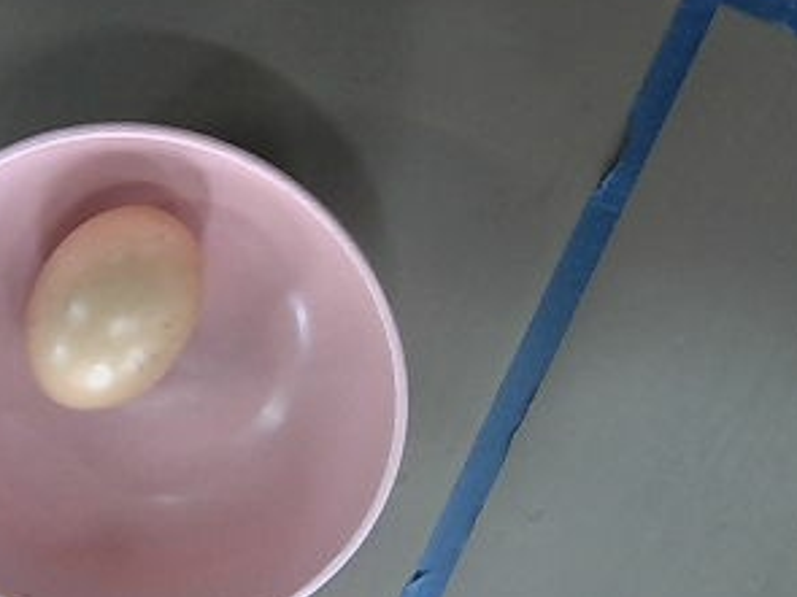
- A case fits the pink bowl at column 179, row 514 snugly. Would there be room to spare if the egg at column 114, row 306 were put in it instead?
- yes
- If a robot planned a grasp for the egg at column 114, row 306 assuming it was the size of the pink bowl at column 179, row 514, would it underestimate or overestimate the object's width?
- overestimate
